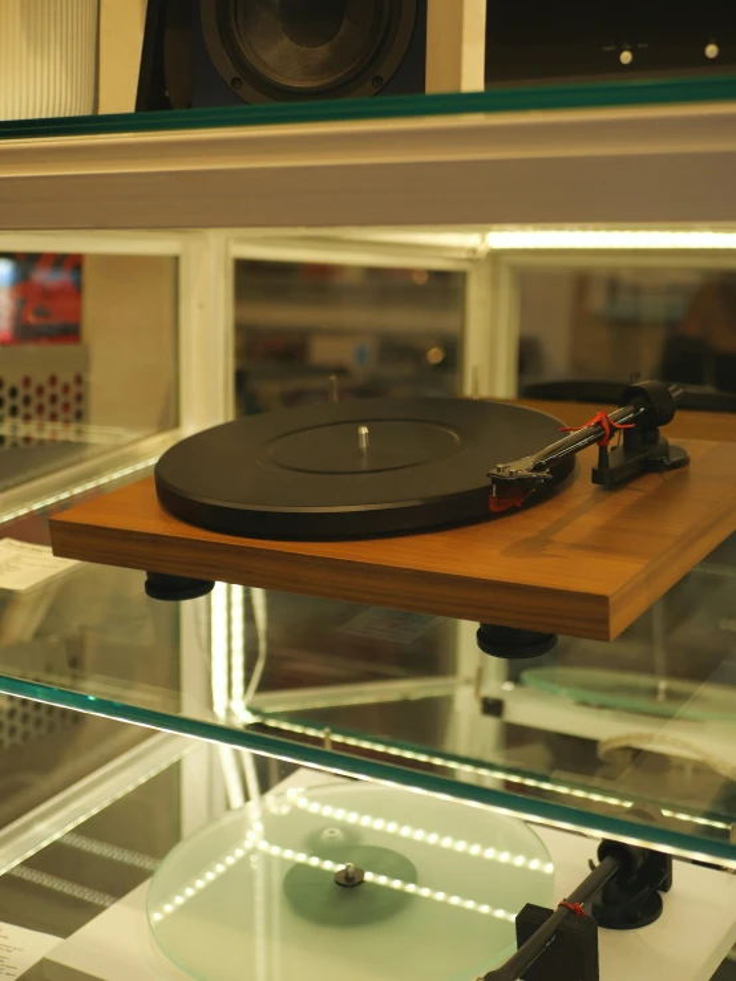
Give the true size of the black platter at pixel (351,466) along its longest axis. around 0.3 meters
What's the as-the-crow-flies distance from the black platter at pixel (351,466) to the black rubber foot at pixel (513,643)? around 0.2 meters
